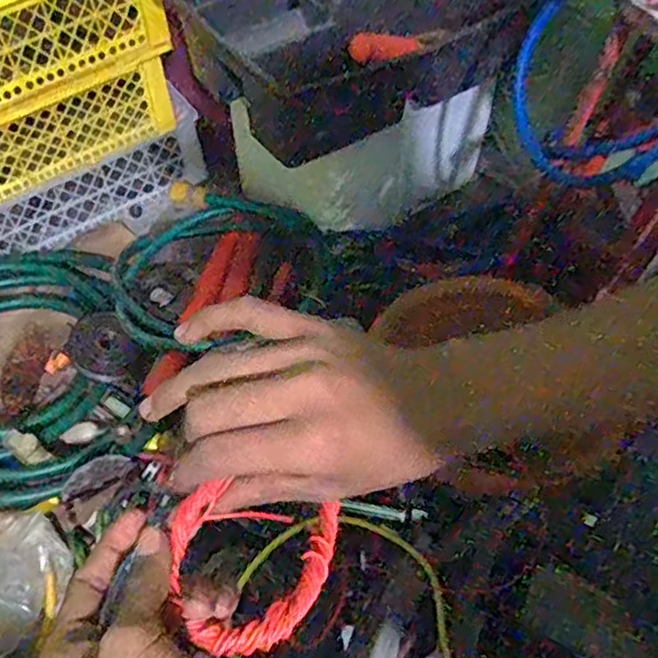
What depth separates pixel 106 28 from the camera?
2.704 feet

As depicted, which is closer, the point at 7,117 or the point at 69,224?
the point at 7,117

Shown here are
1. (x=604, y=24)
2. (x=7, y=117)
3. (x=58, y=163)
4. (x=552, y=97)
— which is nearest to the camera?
(x=604, y=24)

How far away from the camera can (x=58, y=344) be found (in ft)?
2.94

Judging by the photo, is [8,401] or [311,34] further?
[8,401]

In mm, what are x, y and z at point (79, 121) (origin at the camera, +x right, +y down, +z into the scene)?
(-353, -292, 893)

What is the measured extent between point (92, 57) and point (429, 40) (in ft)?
1.43

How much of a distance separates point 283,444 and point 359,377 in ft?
0.16

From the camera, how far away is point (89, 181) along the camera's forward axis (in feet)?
3.21

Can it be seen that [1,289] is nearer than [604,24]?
No

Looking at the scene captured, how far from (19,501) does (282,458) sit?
1.863ft

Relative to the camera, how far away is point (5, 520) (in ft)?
2.25

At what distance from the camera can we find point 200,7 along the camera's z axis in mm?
747

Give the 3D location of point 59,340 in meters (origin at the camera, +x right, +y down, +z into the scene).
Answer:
(-0.388, 0.017, 0.899)

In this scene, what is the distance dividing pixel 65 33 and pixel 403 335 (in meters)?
0.57

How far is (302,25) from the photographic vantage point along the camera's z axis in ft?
2.46

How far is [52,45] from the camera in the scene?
0.80 meters

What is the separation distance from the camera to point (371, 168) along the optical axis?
0.87 m

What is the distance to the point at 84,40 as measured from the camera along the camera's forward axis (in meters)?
0.82

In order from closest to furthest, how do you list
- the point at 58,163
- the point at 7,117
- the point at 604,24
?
the point at 604,24 → the point at 7,117 → the point at 58,163

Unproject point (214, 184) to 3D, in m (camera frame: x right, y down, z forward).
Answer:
(-0.194, -0.241, 1.078)

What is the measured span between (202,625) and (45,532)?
470 mm

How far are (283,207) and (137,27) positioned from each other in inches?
12.14
